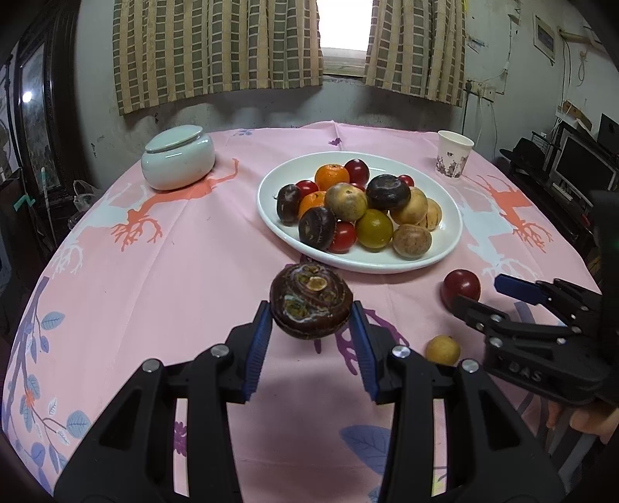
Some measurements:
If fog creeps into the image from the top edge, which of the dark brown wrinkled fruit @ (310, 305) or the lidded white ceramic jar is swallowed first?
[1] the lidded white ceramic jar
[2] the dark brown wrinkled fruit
1
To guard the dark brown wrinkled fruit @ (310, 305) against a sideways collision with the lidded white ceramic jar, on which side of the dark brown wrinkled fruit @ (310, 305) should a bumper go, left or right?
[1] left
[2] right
1
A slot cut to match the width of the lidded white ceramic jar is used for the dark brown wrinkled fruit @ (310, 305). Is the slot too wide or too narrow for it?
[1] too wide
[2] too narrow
1
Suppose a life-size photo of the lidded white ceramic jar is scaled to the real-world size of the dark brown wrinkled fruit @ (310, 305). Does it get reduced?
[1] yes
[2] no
1
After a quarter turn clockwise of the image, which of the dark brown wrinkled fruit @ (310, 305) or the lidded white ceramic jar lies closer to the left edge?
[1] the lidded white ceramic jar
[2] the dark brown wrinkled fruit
2
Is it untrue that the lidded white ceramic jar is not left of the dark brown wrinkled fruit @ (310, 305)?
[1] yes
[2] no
1
